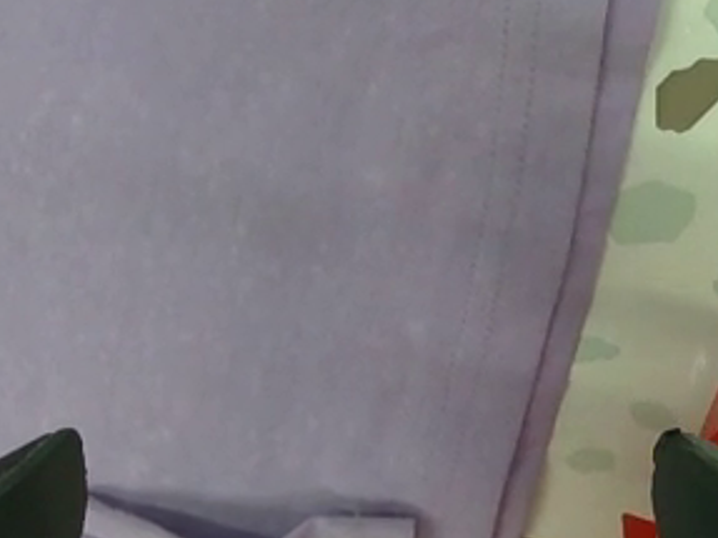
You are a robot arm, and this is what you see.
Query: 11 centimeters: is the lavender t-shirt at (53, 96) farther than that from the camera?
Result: Yes
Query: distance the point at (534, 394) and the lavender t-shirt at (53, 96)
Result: 13.6 centimeters
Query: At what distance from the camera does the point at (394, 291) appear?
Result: 23.6 centimeters
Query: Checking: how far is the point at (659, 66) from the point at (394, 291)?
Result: 7.8 centimeters
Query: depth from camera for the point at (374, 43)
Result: 22.1 centimeters
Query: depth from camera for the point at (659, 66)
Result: 21.0 centimeters
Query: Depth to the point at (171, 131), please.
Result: 23.6 centimeters
